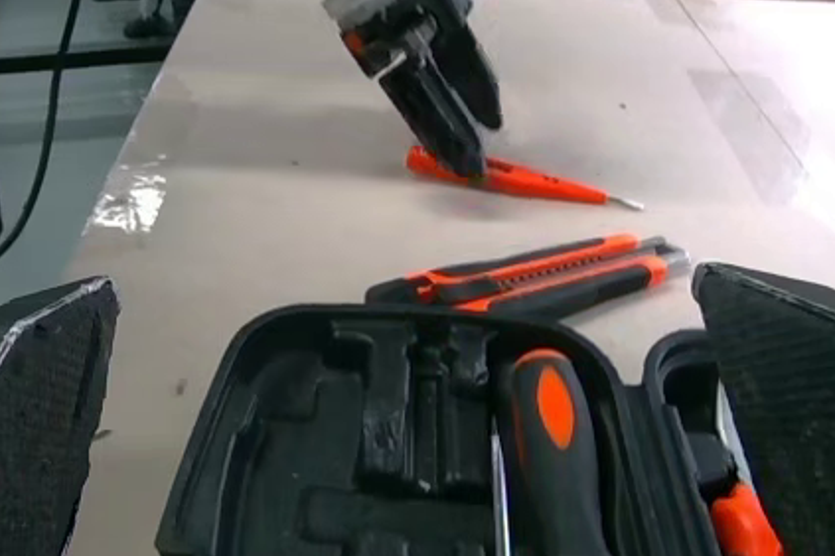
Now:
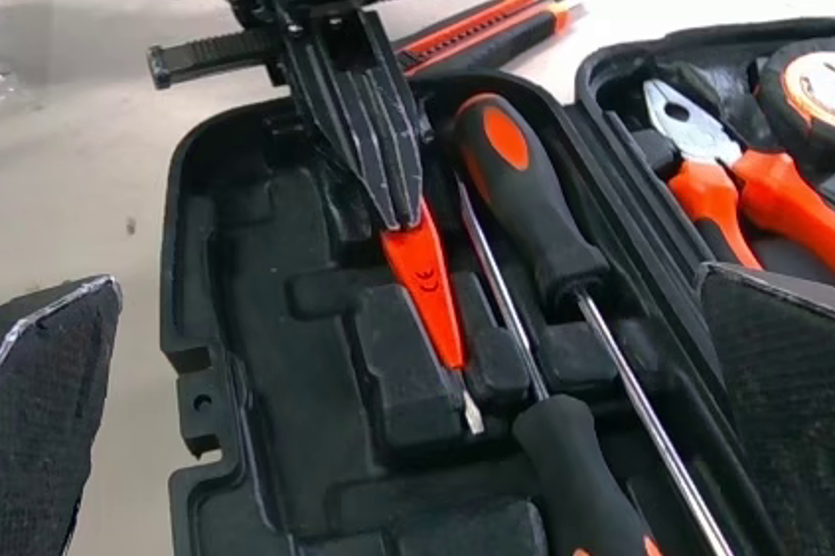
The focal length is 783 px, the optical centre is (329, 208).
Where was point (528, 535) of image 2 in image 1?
out of view
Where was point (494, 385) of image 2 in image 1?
out of view
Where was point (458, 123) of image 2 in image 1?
[515, 375]
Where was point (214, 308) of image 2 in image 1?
[220, 510]
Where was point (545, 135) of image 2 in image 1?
[600, 412]
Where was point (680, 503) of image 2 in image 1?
out of view
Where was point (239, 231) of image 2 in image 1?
[274, 428]
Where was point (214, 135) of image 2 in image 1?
[278, 325]
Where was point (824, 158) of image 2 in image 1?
out of view
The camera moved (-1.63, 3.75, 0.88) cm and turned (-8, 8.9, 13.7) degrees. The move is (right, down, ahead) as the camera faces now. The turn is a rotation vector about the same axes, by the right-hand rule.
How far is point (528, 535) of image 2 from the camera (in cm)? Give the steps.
Same point in image 1: out of view, so can't triangulate
Depth by eye ≈ 17.5 cm
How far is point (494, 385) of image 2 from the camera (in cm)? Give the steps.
Same point in image 1: out of view, so can't triangulate
Depth by eye ≈ 20.1 cm
